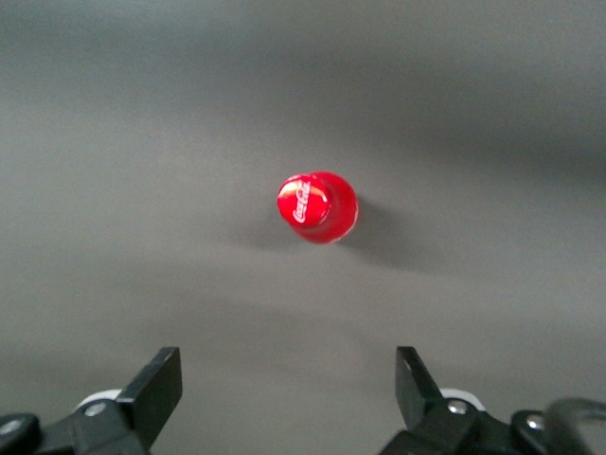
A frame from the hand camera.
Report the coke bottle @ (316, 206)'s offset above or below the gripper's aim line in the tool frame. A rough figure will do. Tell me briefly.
The gripper should go 61 millimetres up.
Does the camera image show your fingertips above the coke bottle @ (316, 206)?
No.
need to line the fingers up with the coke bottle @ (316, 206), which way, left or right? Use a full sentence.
For alignment with the coke bottle @ (316, 206), the direction of travel is right.
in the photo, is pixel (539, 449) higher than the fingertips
No.
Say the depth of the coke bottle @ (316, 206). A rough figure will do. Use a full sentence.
The camera is separated from the coke bottle @ (316, 206) by 176 millimetres.
